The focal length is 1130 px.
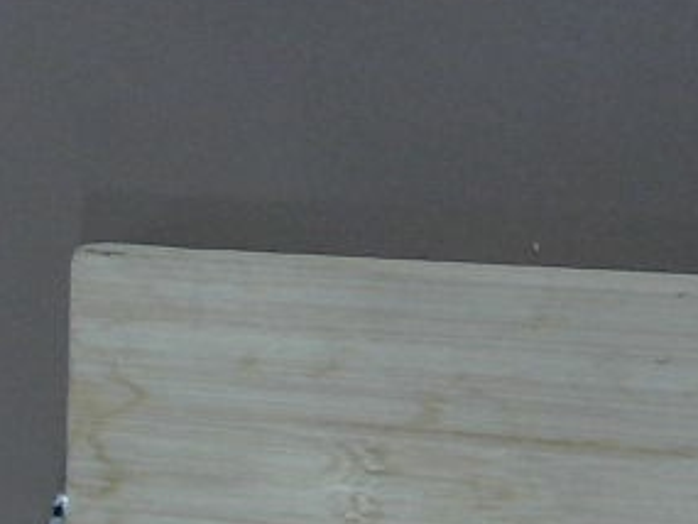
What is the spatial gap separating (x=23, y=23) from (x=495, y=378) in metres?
0.154

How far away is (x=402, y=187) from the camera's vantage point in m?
0.281

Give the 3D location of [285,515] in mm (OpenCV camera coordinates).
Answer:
(-16, 63, 278)

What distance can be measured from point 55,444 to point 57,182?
7.0 centimetres

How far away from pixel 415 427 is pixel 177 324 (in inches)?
2.54

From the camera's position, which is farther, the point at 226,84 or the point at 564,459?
the point at 226,84

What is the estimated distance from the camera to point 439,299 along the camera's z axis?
0.879ft

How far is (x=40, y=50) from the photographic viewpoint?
0.301 metres

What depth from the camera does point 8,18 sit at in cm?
30.2

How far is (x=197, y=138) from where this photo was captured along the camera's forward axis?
11.52 inches

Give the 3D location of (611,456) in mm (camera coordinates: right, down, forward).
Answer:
(61, 45, 260)

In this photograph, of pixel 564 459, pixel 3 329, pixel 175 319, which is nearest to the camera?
pixel 564 459

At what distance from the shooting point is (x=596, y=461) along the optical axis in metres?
0.260

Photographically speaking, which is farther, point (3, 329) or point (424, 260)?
point (3, 329)

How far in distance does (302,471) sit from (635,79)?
12.4 centimetres

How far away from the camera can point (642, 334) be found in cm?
25.7

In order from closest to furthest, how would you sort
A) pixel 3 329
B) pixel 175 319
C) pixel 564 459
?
pixel 564 459 → pixel 175 319 → pixel 3 329

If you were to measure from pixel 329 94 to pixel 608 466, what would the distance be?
0.113 m

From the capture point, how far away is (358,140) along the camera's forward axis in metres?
0.283

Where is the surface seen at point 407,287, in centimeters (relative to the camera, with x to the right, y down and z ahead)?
(1.4, 0.6, 26.9)

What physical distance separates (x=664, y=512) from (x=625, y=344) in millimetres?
40

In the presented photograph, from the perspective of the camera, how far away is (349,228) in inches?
11.21

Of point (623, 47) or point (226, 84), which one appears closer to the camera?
point (623, 47)
